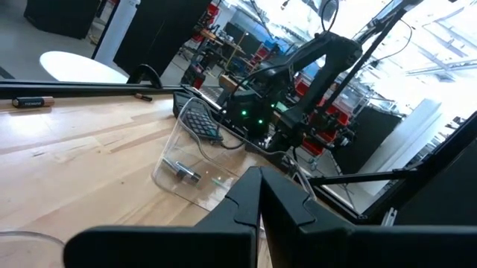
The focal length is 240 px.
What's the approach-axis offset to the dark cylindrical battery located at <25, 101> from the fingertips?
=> 22.9 centimeters along the approach axis.
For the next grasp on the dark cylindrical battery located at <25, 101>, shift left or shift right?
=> left
